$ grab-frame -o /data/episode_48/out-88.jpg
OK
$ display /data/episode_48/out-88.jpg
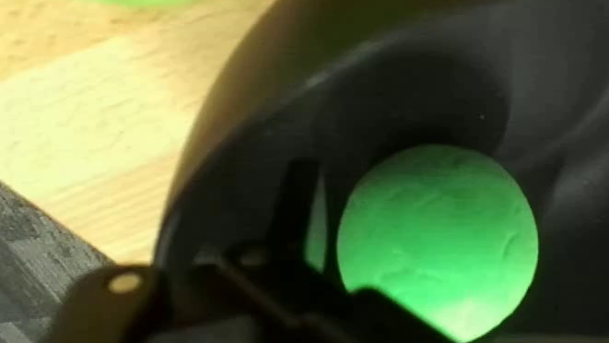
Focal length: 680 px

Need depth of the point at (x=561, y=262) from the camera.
about 0.219 metres
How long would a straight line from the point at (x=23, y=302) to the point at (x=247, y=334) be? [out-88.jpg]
about 2.027 metres
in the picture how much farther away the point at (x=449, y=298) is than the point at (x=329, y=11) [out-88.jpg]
about 0.052 metres
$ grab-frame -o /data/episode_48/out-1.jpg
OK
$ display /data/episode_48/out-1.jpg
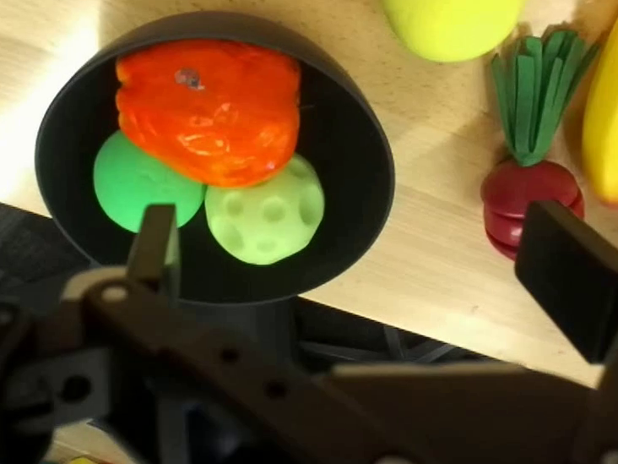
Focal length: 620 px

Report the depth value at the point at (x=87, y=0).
about 0.289 metres
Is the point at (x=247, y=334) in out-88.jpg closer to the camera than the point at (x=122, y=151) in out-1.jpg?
yep
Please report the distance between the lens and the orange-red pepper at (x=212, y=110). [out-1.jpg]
about 0.253 metres
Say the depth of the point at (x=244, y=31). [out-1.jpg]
about 0.242 metres
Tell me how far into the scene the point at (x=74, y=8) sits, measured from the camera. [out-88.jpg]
about 0.167 metres
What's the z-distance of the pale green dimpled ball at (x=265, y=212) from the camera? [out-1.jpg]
about 0.299 metres
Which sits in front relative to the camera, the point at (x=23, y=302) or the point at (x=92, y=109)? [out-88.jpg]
the point at (x=92, y=109)
